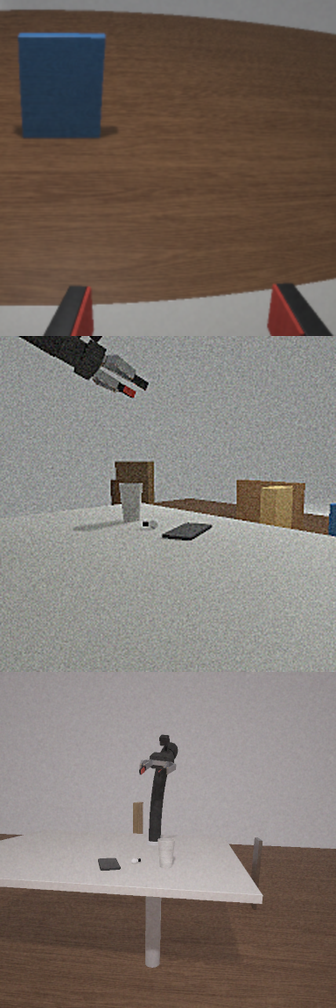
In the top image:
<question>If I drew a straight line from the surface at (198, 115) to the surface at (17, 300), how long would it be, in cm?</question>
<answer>Just about 167.4 cm.</answer>
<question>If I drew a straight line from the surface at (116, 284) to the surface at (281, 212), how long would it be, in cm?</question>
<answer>Just about 89.1 cm.</answer>
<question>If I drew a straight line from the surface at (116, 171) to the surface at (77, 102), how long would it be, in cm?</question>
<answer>Just about 41.8 cm.</answer>
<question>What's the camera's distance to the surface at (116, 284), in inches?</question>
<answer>Estimated at 57.3 in.</answer>
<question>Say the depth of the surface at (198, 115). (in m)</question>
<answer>Roughly 2.593 m from the viewpoint.</answer>
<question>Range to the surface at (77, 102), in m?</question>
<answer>That's 2.063 m.</answer>
